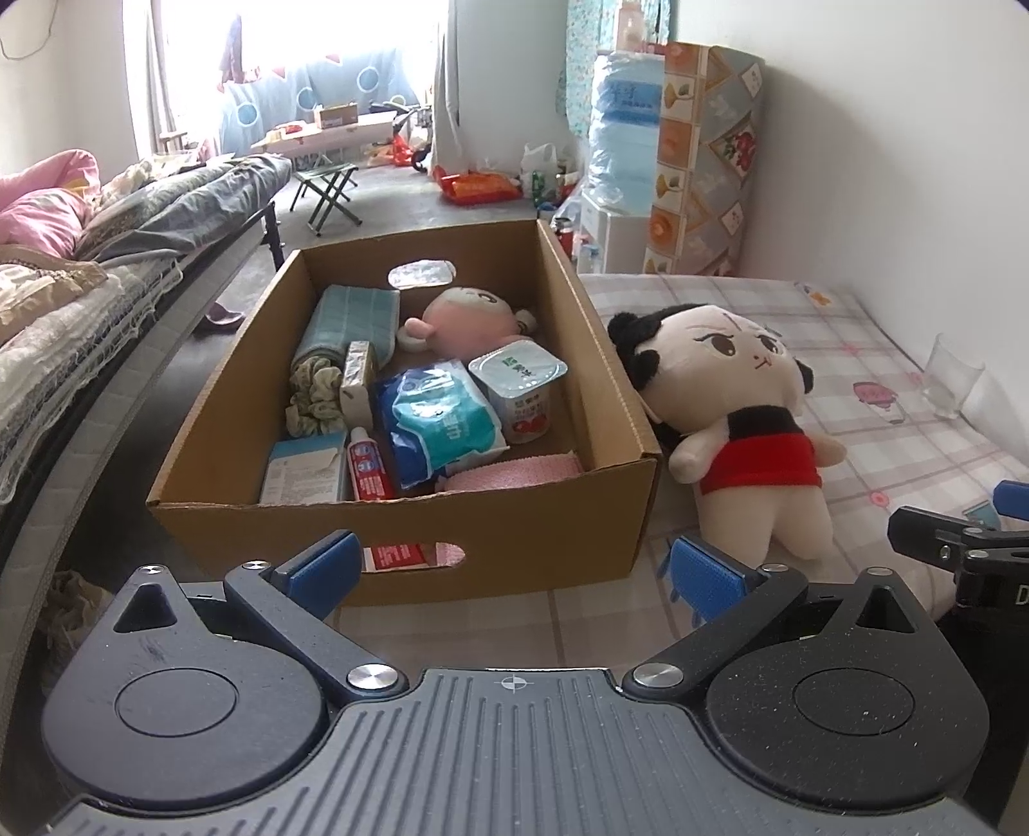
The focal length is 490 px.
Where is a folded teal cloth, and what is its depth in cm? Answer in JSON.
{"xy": [351, 319], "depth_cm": 47.1}
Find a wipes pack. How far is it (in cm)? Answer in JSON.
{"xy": [438, 428], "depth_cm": 34.3}
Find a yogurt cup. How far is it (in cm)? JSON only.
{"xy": [521, 386], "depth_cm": 35.6}
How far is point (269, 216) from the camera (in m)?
1.26
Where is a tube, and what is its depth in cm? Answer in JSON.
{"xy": [368, 463], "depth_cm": 35.4}
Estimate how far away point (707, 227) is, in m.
0.83
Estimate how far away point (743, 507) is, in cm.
27.7
